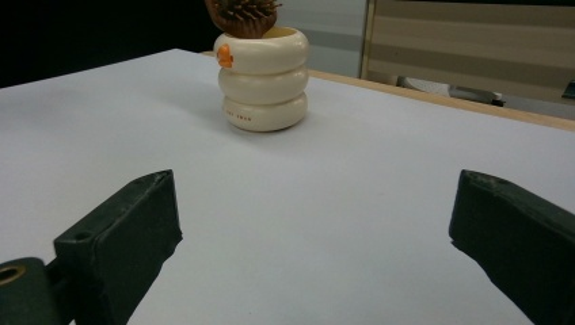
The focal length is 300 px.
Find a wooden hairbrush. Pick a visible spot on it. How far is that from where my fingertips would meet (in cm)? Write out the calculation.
Where the fingertips would meet: at (310, 179), depth ≈ 11.2 cm
Wooden hairbrush: at (244, 16), depth ≈ 30.9 cm
Ahead = object depth − fingertip depth = 30.9 − 11.2 = 19.7 cm
Right of the fingertips ≈ -5.3 cm
Down from the fingertips ≈ -16.0 cm
Distance = √(ahead² + right² + down²) = √(19.7² + (-5.3)² + (-16.0)²) = 25.9 cm
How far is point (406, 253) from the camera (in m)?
0.192
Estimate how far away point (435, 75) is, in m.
1.336
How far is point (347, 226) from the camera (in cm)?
21.4
